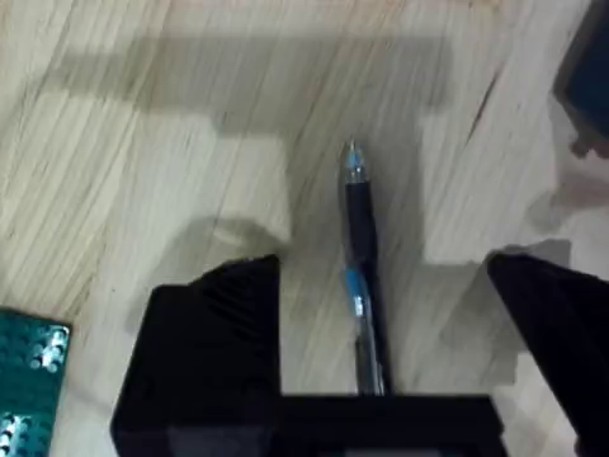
| true distance the point at 355,193 to the point at 584,199 | 0.104 m |
| true distance the point at 202,179 to the point at 86,335 | 0.091 m |
| true distance the point at 66,166 to the point at 429,152 | 0.158 m |
| distance from camera to the point at 429,152 | 0.204 m |
| the point at 66,166 z-depth | 0.196 m |
